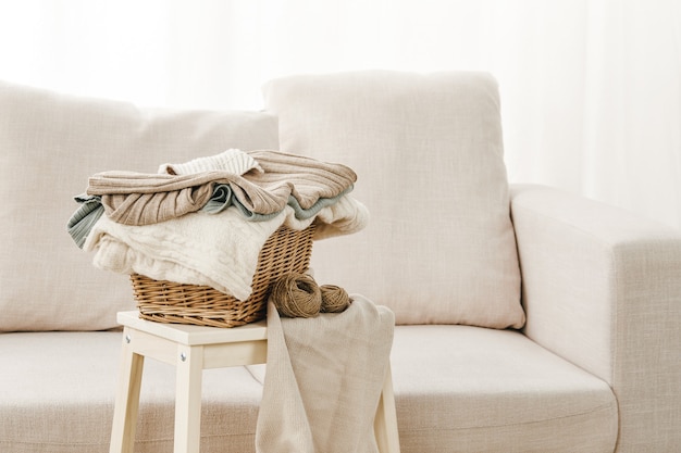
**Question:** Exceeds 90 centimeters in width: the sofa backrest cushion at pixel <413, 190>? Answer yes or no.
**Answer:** no

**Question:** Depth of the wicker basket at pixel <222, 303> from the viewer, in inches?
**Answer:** 89.0

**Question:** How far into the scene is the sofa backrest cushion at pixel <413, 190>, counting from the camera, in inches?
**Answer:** 127.8

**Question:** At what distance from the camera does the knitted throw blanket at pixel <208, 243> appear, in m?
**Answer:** 2.169

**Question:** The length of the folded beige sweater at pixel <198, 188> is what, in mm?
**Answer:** 440

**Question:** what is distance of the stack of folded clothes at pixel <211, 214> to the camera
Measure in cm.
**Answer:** 220.2

